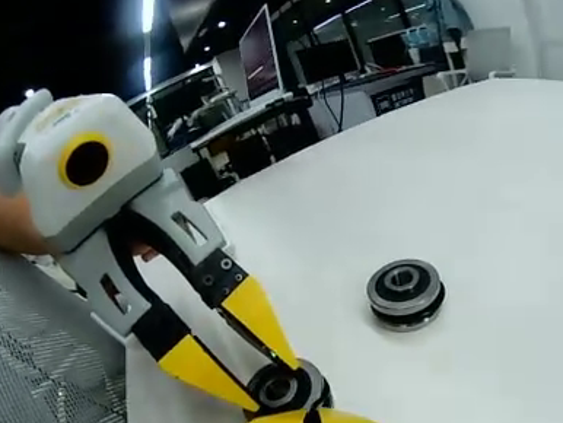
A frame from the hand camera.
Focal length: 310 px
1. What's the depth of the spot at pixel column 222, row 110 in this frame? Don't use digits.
Three thousand nine hundred eleven millimetres.
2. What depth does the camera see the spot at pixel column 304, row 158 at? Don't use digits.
Five hundred sixty-five millimetres.
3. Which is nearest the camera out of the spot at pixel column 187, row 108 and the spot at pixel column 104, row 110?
The spot at pixel column 104, row 110.
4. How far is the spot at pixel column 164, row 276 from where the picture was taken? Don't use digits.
Three hundred forty-seven millimetres.
